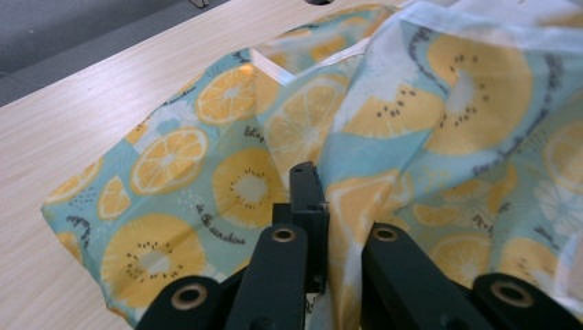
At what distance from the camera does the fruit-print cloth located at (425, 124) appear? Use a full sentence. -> The depth of the fruit-print cloth located at (425, 124) is 3.8 in.
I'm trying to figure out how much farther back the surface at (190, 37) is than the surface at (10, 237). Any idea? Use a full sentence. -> The surface at (190, 37) sits deeper in the scene than the surface at (10, 237), by 5.4 in.
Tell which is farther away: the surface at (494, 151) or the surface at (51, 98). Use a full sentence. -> When the surface at (494, 151) and the surface at (51, 98) are compared by camera distance, the farther is the surface at (51, 98).
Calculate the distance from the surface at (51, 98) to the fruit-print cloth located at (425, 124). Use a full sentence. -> The actual distance between the surface at (51, 98) and the fruit-print cloth located at (425, 124) is close to 16.1 in.
